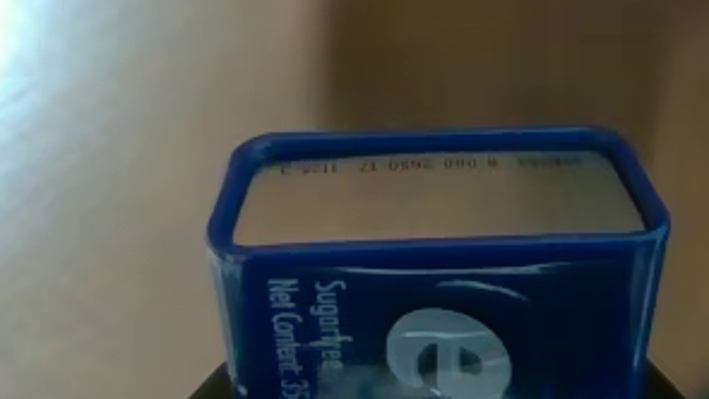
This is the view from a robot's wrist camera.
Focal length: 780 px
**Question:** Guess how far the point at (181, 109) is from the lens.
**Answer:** 13.1 centimetres

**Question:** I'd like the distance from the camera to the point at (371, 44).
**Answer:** 12.9 centimetres

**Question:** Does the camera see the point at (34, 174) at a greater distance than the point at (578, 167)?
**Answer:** yes

